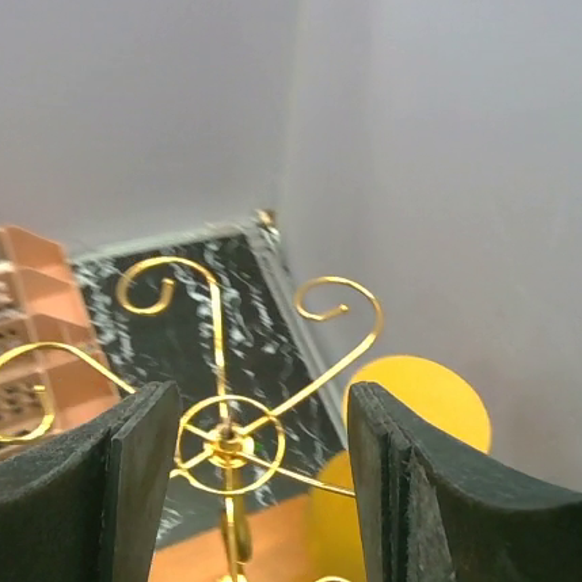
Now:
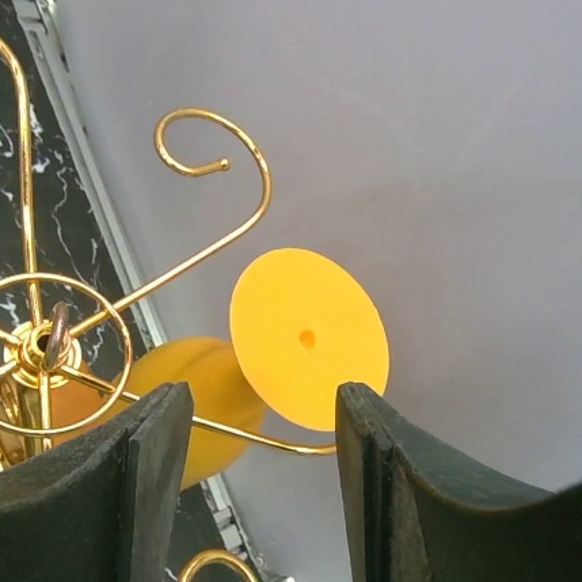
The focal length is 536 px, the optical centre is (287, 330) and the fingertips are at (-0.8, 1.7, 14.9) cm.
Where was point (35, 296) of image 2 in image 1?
[224, 410]
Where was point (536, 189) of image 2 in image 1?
out of view
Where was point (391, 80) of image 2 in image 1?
[485, 219]
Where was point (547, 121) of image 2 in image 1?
out of view
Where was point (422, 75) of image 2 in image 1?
[504, 209]
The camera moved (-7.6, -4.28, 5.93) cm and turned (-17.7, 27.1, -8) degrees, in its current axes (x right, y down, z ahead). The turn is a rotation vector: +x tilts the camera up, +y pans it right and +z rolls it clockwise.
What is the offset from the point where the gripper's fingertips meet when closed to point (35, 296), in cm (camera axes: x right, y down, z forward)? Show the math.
In image 1: (224, 410)
Lens distortion: small
With the camera's turn undone = (224, 410) rotated by (17.7, -27.1, 8) degrees = (-75, 207)
Disparity in x = -75 − 35 = -110 px
Pixels from centre = -75 − 287 = -362 px
Depth = (focal length × move right − pixels from centre × move ahead) ÷ disparity = (536 × (-7.6) − (-362) × 5.93) ÷ (-110) = (-4073.6 − (-2146.66)) ÷ (-110) = -1926.94 ÷ (-110) = 17.5 cm
Right of the camera = (x − centre x) × depth ÷ focal length = (35 − 287) × 17.5 ÷ 536 = -8.2 cm
Down from the camera = (y − centre y) × depth ÷ focal length = (296 − 330) × 17.5 ÷ 536 = -1.1 cm
From the fingertips = (right, down, depth) − fingertips = (-8.2, -1.1, 17.5) − (-0.8, 1.7, 14.9) = (-7.4, -2.8, 2.6) cm
If I closed now, would that point be between the fingertips? no
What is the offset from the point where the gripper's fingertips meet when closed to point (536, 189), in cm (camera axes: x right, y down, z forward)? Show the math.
In image 1: out of view, so can't triangulate
Estimated depth ≈ 24.2 cm
Right of the camera ≈ 11.4 cm
Down from the camera ≈ -6.5 cm
From the fingertips = (right, down, depth) − fingertips = (11.4, -6.5, 24.2) − (-0.8, 1.7, 14.9) = (12.2, -8.2, 9.3) cm
If I closed now, would that point be between the fingertips? no
